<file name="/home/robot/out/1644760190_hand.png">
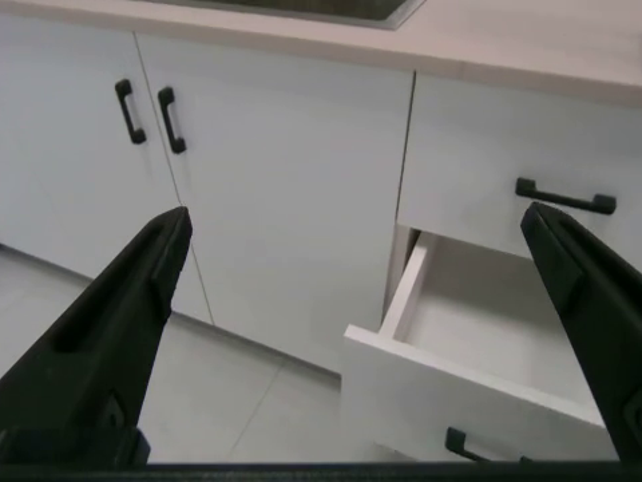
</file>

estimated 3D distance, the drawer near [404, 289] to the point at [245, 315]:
415 mm
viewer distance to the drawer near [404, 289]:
549 mm
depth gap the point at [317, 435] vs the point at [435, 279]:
143 mm
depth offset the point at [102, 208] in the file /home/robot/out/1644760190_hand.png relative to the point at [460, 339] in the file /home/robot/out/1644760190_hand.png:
189 mm
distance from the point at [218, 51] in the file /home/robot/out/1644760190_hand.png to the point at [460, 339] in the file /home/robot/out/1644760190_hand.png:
516 mm
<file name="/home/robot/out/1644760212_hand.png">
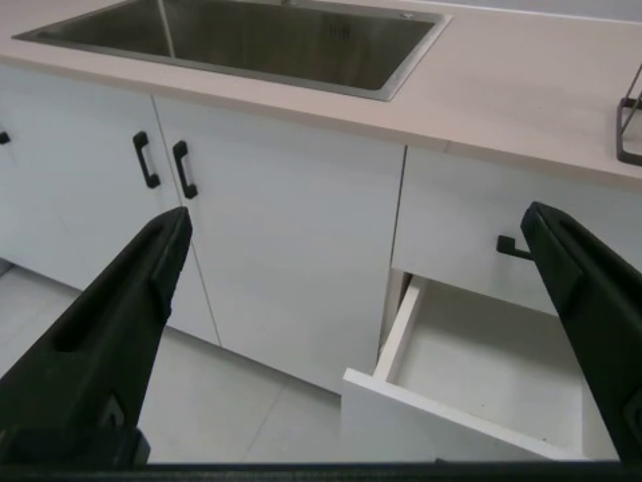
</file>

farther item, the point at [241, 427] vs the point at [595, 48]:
The point at [241, 427]
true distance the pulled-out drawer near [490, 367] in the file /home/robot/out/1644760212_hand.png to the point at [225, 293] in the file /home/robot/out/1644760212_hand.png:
500 mm
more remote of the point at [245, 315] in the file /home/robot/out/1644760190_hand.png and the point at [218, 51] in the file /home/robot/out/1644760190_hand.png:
The point at [245, 315] in the file /home/robot/out/1644760190_hand.png
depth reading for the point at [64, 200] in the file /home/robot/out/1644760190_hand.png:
867 mm
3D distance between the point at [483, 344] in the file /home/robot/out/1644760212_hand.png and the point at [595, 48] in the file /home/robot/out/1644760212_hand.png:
516 mm
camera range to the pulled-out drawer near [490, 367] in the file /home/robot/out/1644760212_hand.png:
702 mm
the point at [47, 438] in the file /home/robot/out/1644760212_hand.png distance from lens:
66 mm
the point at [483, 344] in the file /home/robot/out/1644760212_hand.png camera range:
732 mm
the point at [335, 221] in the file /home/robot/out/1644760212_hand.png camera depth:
628 mm
